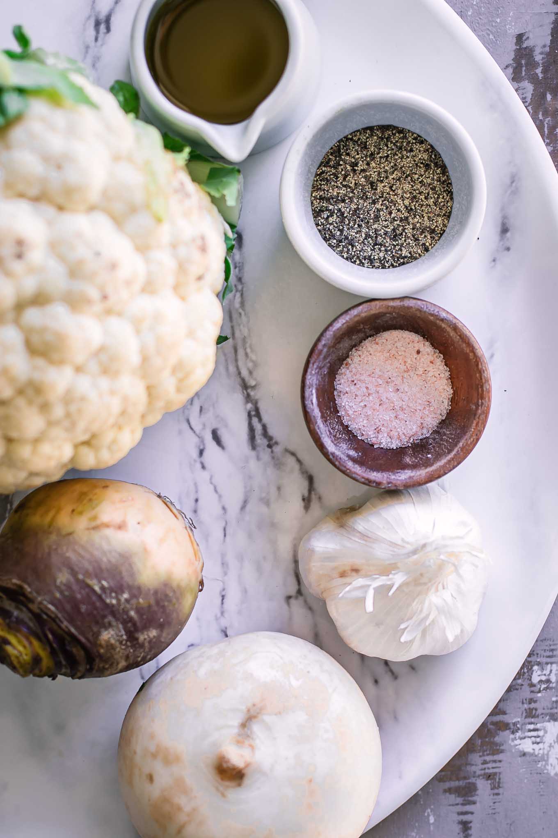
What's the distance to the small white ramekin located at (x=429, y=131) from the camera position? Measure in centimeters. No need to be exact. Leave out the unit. 36
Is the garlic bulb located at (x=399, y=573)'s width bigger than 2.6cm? yes
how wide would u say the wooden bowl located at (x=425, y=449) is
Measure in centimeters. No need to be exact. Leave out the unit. 6
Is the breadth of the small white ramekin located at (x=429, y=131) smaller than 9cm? yes
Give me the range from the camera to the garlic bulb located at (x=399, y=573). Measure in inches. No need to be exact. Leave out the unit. 14
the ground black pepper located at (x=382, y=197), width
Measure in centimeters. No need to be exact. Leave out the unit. 5
